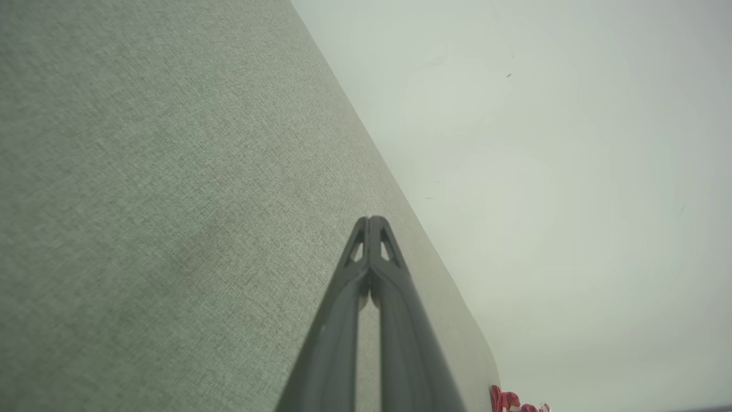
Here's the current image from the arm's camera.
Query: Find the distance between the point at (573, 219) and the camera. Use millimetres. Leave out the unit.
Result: 651
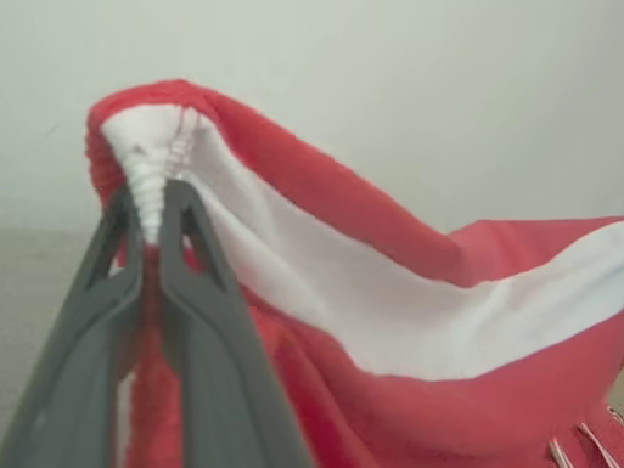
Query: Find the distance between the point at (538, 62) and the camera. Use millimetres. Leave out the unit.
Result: 865
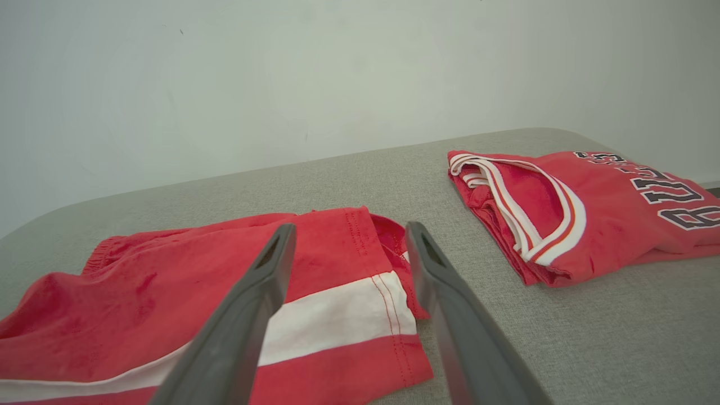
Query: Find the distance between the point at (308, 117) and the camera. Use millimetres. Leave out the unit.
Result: 616
